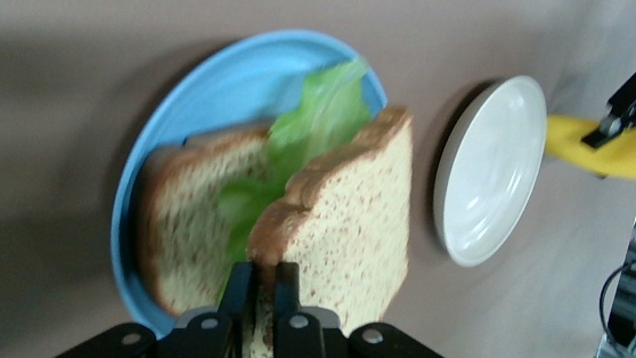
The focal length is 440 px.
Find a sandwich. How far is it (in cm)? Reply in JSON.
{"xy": [286, 190], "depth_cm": 17.9}
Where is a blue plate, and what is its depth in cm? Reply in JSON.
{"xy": [251, 81], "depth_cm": 25.8}
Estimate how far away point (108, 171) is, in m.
0.22
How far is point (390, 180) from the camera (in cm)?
21.7
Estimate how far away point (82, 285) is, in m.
0.23
